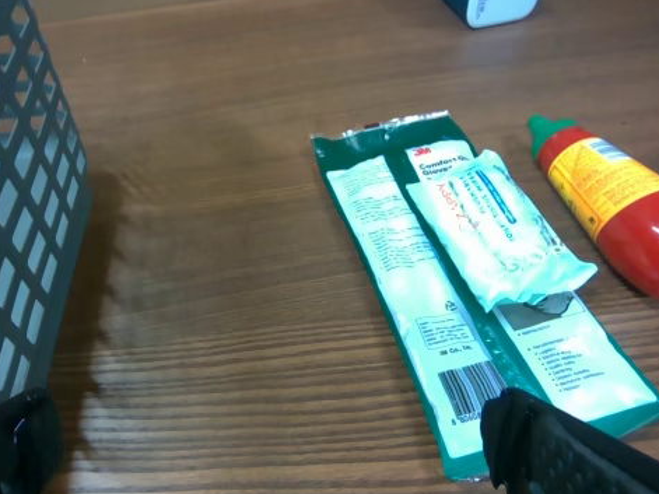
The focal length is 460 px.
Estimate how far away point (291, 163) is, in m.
0.418
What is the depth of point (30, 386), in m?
0.268
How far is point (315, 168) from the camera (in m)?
0.411
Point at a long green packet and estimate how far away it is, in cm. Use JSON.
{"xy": [539, 347], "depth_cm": 28.3}
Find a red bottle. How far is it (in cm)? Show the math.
Pixel: (655, 230)
Edges: (595, 241), (646, 167)
Span in the image = √((646 - 595)² + (241 - 167)²) = 90 px
True span ≈ 5.9 cm
Distance from the camera = focal length · true span / span in the image = 460 · 5.9 / 90 = 30.2 cm
